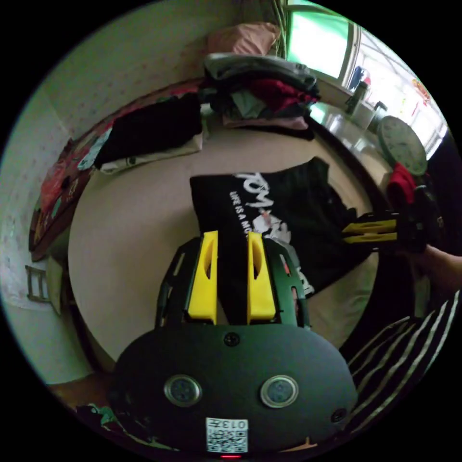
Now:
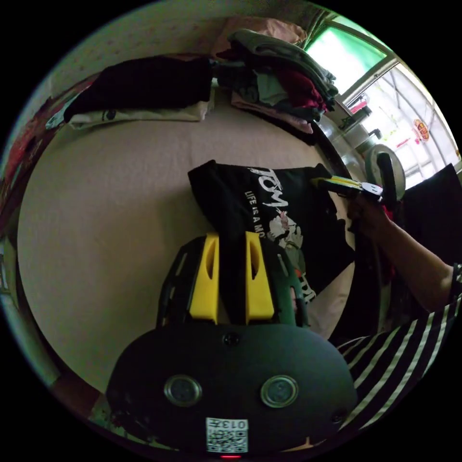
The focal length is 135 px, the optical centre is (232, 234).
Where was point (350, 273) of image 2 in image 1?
[371, 267]
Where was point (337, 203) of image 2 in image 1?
[347, 192]
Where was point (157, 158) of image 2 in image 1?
[171, 187]
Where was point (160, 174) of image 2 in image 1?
[173, 198]
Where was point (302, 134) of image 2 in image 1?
[298, 132]
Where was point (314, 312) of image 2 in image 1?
[322, 312]
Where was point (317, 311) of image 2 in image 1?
[327, 311]
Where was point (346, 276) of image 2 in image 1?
[365, 271]
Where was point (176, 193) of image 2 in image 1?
[184, 210]
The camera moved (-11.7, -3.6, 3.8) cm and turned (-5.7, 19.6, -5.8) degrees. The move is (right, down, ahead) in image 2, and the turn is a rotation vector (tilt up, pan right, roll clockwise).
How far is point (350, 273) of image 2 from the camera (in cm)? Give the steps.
In image 1: (371, 267)
Lens distortion: too large to triangulate
Estimated depth ≈ 34.9 cm
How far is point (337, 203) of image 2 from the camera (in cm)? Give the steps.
In image 1: (347, 192)
Lens distortion: too large to triangulate
Estimated depth ≈ 39.8 cm
